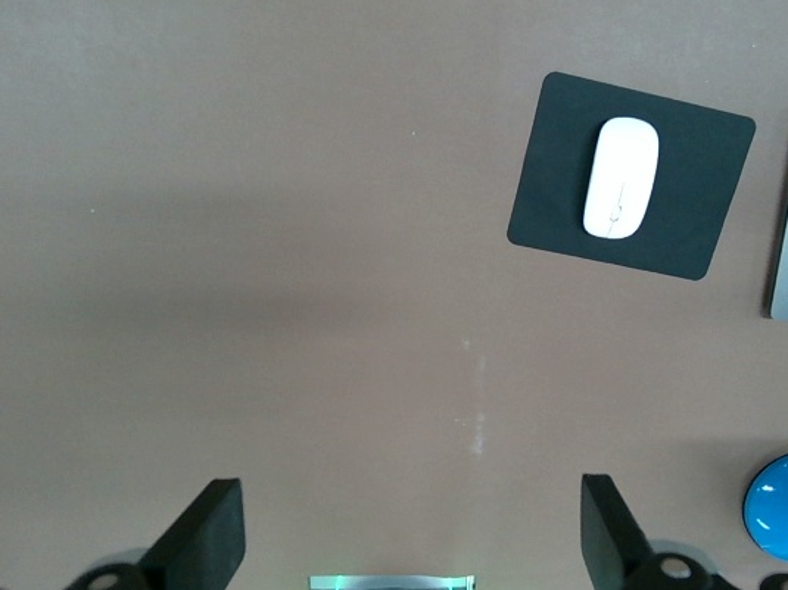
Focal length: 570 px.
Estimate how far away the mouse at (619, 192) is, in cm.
52.4
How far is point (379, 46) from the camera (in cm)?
49.9
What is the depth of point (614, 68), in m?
0.51
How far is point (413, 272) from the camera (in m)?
0.56
